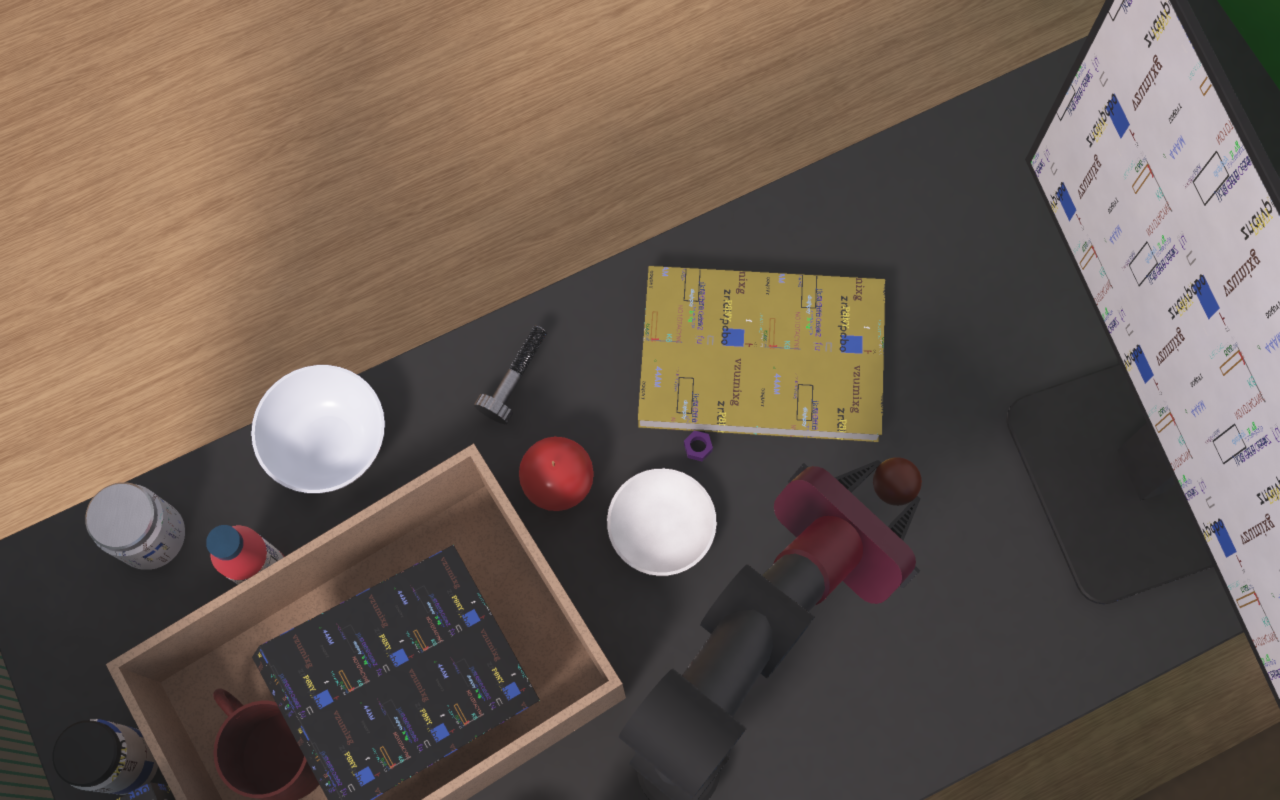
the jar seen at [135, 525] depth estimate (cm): 141
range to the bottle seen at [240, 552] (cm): 136
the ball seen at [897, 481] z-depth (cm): 133
